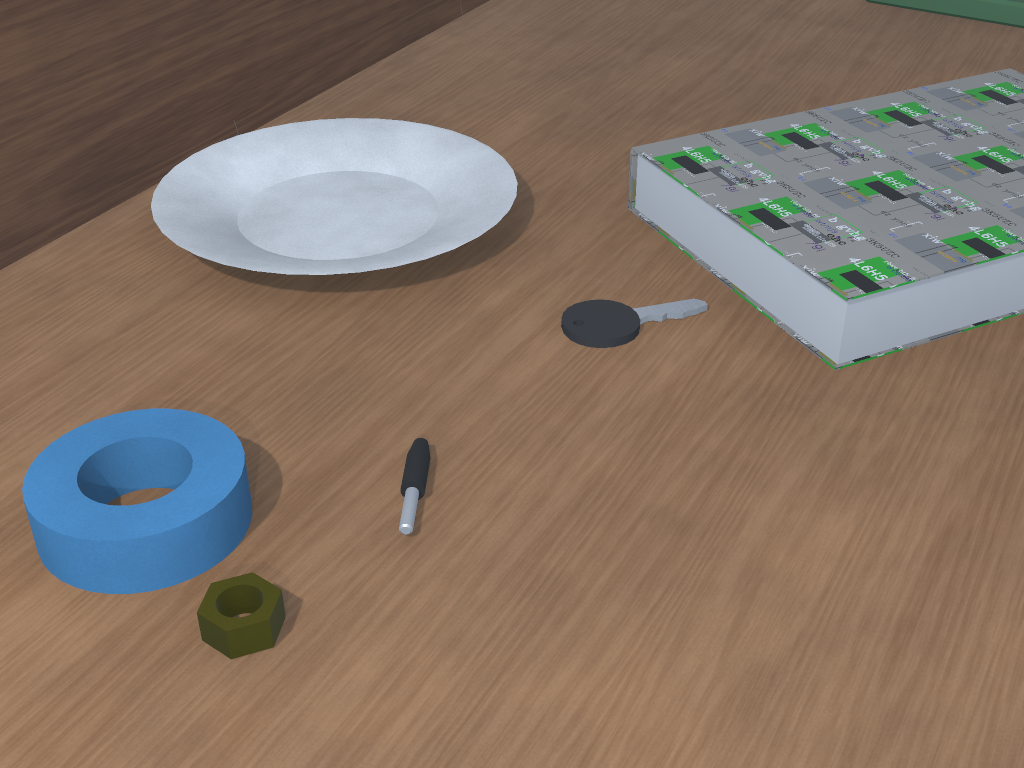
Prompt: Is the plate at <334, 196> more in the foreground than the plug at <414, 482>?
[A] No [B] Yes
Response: [A]

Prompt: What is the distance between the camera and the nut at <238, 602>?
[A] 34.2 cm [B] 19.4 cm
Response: [A]

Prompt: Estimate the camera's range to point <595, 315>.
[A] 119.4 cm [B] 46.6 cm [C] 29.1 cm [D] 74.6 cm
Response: [B]

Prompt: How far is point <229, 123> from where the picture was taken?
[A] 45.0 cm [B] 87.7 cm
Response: [B]

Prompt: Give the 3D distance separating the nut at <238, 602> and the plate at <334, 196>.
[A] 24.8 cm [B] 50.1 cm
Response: [A]

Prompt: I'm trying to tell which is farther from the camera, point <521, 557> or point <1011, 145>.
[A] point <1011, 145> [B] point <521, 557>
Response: [A]

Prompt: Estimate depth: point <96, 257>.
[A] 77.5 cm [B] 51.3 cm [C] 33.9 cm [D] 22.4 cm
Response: [B]

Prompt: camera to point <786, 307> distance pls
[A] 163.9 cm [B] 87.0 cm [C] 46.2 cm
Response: [C]

